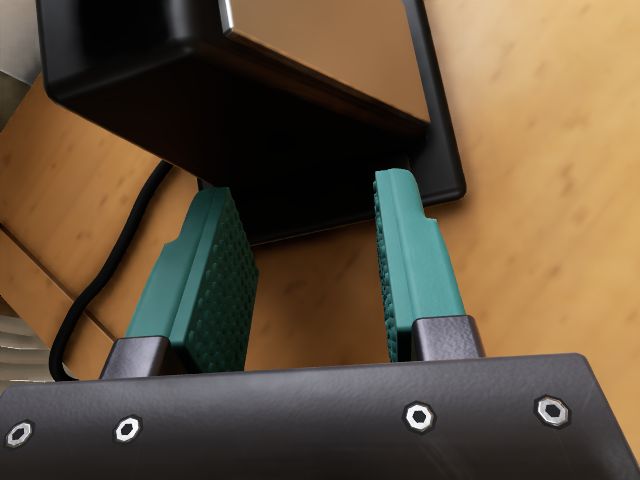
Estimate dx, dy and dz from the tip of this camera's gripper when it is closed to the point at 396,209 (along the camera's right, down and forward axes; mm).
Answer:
(21, -4, -29)

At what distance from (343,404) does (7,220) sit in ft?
0.85

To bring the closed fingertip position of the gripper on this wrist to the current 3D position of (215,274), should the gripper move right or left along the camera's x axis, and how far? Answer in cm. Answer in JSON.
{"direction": "left", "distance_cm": 2.2}

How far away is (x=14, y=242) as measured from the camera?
236mm

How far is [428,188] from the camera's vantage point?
0.572 feet

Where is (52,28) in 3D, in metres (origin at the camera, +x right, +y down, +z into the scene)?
(-0.061, -0.048, 0.097)

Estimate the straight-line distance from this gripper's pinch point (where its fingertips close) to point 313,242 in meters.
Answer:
0.07

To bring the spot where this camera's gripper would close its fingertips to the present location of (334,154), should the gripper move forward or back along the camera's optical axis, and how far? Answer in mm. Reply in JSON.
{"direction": "forward", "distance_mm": 35}

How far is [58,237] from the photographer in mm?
232

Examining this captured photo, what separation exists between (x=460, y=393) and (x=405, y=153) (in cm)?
13.0

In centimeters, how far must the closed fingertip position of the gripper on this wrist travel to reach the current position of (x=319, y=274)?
6.6

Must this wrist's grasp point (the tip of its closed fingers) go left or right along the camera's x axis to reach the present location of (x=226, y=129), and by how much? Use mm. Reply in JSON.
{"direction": "left", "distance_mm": 25}

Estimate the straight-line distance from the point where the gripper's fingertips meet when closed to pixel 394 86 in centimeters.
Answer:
6.2

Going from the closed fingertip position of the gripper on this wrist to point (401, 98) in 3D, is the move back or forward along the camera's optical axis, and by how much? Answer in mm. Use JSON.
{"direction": "forward", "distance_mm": 21}

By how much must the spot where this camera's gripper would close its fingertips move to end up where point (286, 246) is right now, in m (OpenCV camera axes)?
(-0.013, 0.007, 0.068)

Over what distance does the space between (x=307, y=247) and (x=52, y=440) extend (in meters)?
0.14

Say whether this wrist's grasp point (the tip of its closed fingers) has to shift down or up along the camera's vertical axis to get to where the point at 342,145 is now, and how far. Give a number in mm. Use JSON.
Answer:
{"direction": "up", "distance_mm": 31}

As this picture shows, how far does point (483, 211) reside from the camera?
0.590 feet

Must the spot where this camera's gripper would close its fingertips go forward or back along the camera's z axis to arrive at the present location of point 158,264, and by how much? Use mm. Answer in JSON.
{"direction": "back", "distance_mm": 32}

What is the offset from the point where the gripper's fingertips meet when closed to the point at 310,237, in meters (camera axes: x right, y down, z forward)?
(-0.001, 0.003, 0.066)
